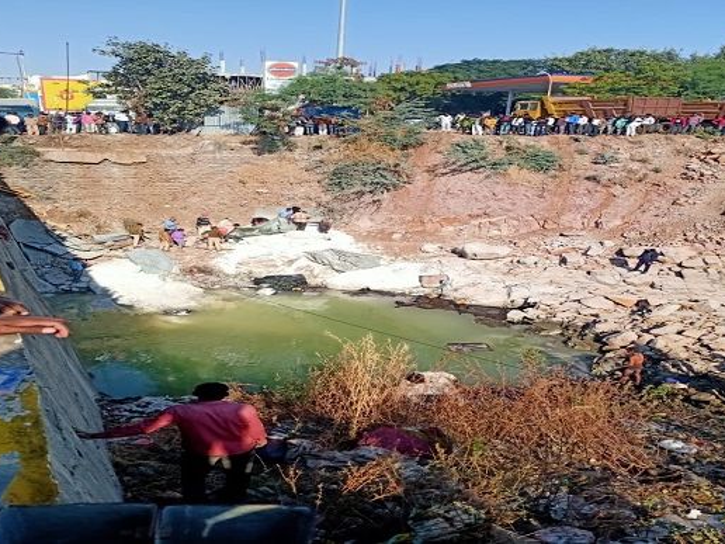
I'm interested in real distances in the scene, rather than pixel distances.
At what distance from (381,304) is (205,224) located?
6.39 metres

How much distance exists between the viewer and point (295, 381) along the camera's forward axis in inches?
367

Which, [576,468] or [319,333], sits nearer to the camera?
[576,468]

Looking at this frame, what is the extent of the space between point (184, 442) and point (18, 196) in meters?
16.1

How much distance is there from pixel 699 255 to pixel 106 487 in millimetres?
15153

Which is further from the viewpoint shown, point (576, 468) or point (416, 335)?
point (416, 335)

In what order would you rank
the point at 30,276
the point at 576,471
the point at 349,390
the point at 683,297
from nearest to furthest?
1. the point at 576,471
2. the point at 349,390
3. the point at 30,276
4. the point at 683,297

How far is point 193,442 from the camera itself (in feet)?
13.4

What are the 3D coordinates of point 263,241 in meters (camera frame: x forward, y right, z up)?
(16.68, -2.62, 0.82)

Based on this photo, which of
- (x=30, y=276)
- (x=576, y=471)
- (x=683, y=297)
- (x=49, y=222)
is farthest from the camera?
(x=49, y=222)

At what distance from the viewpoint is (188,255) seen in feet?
52.9

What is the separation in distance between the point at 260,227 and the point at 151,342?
688 cm

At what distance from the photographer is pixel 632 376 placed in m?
9.34

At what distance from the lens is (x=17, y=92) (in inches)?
2240

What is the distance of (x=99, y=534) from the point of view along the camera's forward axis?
185cm

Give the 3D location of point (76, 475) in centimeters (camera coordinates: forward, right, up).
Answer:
(325, -147, -105)

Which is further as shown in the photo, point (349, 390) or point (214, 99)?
point (214, 99)

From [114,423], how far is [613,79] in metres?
29.7

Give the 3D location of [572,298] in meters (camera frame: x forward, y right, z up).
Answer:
(13.51, 4.55, -0.58)

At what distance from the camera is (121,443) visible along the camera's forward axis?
5820 millimetres

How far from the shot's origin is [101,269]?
578 inches

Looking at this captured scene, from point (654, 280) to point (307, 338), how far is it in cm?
821

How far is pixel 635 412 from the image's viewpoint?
7.54 m
